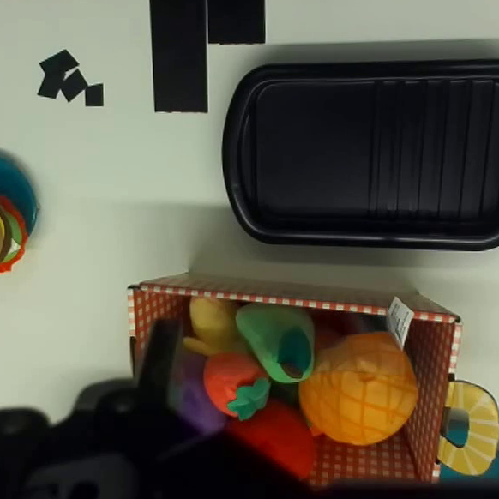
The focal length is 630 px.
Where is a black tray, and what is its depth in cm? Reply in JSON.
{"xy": [385, 152], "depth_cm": 53.4}
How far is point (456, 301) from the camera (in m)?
0.575
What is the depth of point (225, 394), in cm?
49.8
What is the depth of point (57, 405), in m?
0.709
